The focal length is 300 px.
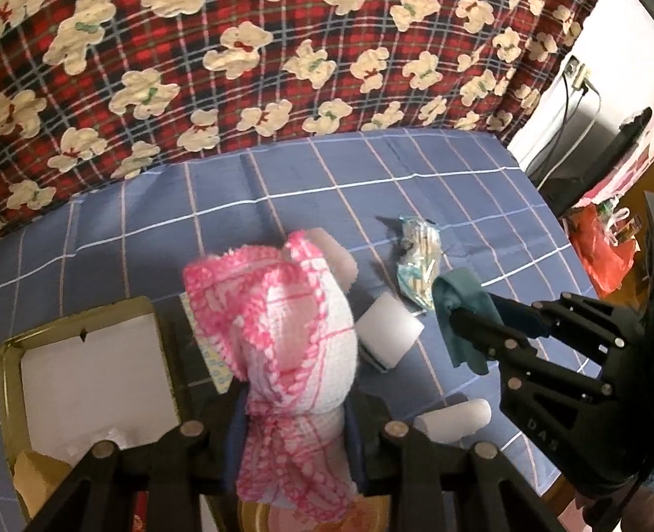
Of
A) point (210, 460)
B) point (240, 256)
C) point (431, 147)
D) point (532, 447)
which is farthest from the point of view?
point (431, 147)

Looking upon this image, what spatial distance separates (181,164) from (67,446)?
36.4cm

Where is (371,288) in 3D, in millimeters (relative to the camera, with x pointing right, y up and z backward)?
(47, -23, -315)

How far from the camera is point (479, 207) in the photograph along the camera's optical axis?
427 mm

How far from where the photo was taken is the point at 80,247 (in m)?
0.269

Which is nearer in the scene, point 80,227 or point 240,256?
point 240,256

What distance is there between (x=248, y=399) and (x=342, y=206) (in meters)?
0.305

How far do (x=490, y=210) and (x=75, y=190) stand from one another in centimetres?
61.0

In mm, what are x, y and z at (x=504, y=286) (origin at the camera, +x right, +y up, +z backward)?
(243, -22, -358)

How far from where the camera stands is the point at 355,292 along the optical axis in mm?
309

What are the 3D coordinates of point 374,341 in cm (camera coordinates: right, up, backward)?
(4.2, -6.5, -25.6)

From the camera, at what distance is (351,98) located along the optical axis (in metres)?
0.398

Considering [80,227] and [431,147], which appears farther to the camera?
[431,147]

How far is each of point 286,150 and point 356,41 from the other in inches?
7.37

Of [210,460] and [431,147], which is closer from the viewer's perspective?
[210,460]

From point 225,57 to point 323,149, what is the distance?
0.197 metres

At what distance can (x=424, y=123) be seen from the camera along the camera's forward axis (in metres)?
0.496

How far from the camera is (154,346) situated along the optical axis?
232 mm

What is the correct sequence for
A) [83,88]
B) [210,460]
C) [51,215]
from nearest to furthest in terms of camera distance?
[210,460]
[83,88]
[51,215]

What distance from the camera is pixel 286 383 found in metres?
0.080

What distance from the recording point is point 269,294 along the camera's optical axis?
8.5 centimetres

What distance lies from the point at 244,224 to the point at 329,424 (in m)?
0.275

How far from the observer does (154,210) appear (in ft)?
1.029
